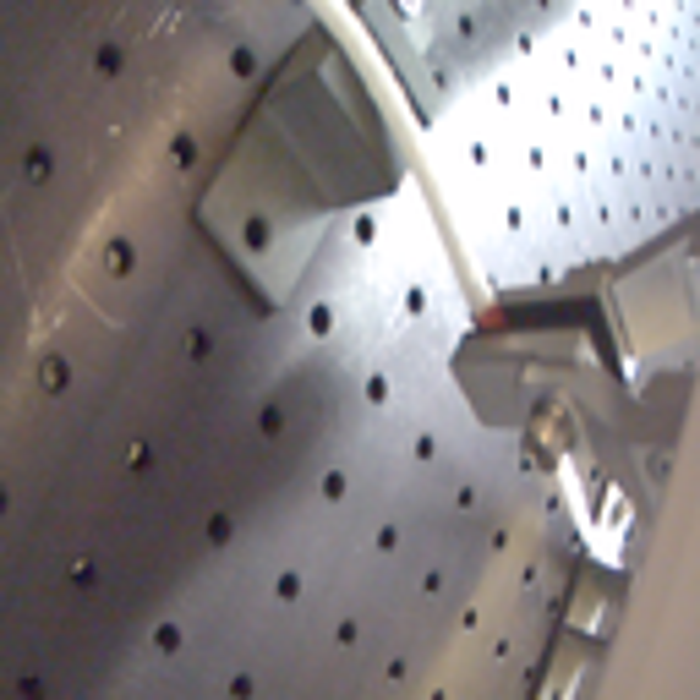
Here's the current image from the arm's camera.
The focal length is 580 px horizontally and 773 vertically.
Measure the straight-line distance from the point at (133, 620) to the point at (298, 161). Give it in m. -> about 0.094 m
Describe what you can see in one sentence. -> A pale cable with a reddish tip reaches a grey metal part at the right, above a metal surface with rows of holes and an angled grey metal piece resting on it.
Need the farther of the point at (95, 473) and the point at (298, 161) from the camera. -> the point at (298, 161)
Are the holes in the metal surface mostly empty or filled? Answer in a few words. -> Mostly empty
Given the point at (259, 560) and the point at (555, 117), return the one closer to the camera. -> the point at (259, 560)
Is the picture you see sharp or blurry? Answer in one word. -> Blurry
